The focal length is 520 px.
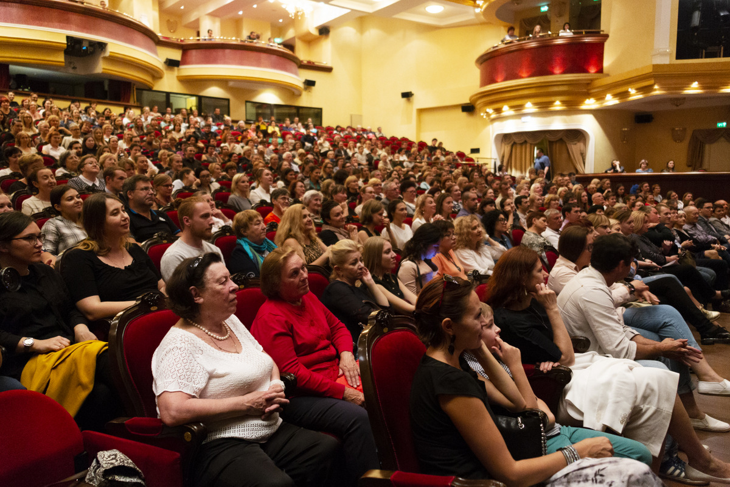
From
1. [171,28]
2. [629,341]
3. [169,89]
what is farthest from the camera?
[171,28]

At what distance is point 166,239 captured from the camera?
8.23 feet

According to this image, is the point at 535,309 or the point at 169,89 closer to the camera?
the point at 535,309

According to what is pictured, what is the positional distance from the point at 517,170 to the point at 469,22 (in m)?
4.62

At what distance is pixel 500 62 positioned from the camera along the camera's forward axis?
1095 cm

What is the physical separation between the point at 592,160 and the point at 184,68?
9841mm

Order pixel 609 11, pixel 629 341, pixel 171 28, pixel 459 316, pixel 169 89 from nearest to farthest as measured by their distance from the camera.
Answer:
pixel 459 316 → pixel 629 341 → pixel 609 11 → pixel 169 89 → pixel 171 28

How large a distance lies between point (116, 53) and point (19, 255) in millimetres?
10620

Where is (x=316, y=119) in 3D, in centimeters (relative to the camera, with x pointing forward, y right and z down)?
(1516, -143, -361)

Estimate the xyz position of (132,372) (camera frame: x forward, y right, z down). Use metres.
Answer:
(1.34, -0.60, 0.33)

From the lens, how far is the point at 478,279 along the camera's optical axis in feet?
7.97

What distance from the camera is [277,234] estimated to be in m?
2.80

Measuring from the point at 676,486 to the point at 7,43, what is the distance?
11867 millimetres

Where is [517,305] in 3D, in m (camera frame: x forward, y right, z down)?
(1.75, 0.51, 0.21)

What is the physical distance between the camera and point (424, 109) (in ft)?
48.8

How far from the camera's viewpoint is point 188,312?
136cm

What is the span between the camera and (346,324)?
6.75 feet

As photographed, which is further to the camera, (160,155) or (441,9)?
(441,9)

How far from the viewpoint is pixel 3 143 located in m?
4.95

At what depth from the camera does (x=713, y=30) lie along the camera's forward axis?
8.63 m

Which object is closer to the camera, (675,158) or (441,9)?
(675,158)

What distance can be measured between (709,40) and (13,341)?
10.5 metres

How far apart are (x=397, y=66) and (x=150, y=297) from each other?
1471 cm
